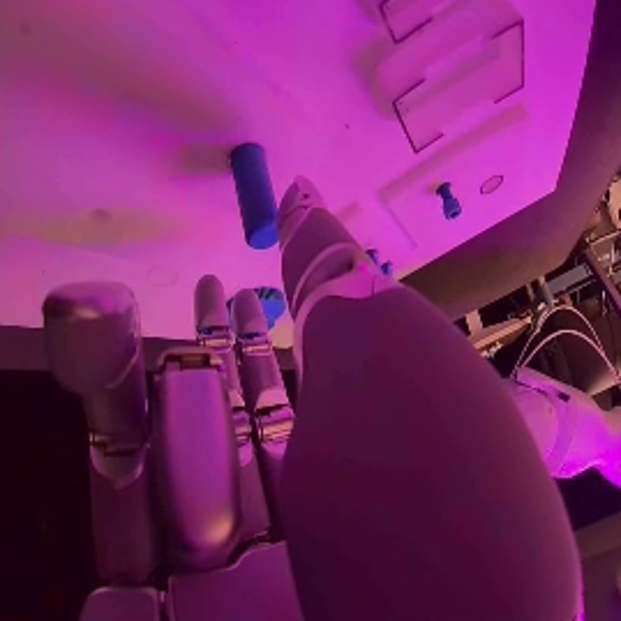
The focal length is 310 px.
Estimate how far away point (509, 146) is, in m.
0.184
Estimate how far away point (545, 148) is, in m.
0.199
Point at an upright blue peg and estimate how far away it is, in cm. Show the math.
Pixel: (255, 197)
Endpoints: (244, 143), (266, 247)
Apparent size = √((266 - 244)² + (247 - 143)²) = 106 px
Physical size ≈ 4.3 cm
Depth = focal length × physical size / apparent size = 310 × 4.3 / 106 = 12.6 cm
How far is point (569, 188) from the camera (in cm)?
28.0
